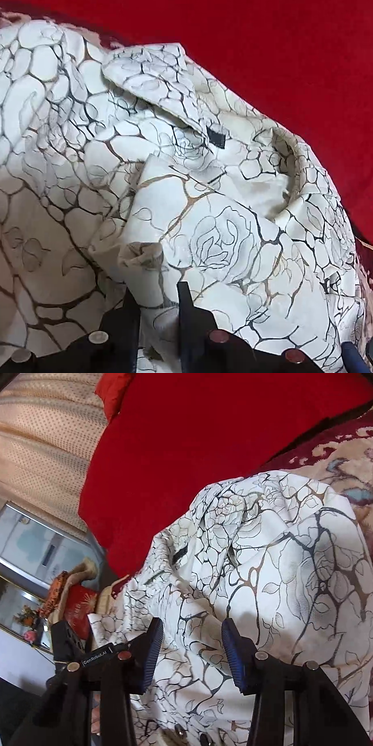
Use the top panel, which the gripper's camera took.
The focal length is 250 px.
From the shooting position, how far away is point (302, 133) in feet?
1.45

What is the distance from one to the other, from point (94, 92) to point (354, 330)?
359 mm

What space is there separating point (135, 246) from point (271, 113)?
401 mm

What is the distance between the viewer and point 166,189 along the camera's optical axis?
0.416 feet

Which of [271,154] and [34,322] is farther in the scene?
[271,154]

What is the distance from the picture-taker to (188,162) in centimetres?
20.8

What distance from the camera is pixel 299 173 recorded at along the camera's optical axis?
0.25 m

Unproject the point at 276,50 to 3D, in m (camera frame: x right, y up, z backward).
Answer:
(0.168, 0.251, -0.386)

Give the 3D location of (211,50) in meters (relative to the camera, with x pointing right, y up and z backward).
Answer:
(0.047, 0.230, -0.374)

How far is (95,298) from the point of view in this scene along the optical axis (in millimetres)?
122

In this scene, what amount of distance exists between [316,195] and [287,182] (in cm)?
3.8

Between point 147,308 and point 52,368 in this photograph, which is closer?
point 52,368

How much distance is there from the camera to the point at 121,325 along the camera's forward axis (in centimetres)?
7.8

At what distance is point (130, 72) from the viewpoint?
0.634 ft

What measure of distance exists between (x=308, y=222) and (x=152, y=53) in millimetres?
226

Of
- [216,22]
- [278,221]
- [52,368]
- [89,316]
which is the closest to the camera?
[52,368]

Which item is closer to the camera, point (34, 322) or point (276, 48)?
point (34, 322)

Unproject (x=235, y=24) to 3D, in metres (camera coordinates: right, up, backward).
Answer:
(0.092, 0.284, -0.363)

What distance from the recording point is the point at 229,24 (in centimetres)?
36.2

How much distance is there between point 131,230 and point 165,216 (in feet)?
0.06

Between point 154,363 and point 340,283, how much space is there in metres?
0.22

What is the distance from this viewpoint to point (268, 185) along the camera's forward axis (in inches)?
9.64

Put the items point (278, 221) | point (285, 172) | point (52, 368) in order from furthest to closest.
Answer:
1. point (285, 172)
2. point (278, 221)
3. point (52, 368)
